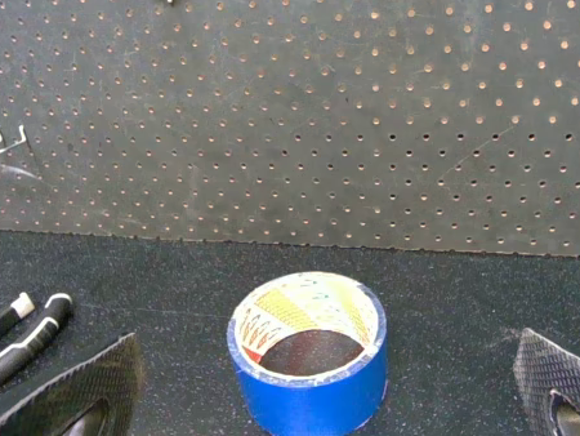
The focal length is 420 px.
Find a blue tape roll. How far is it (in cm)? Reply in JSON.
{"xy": [324, 404], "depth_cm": 21.3}
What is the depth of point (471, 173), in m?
0.33
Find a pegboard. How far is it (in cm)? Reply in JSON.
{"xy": [467, 111], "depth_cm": 31.2}
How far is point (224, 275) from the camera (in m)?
0.36
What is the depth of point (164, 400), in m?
0.26
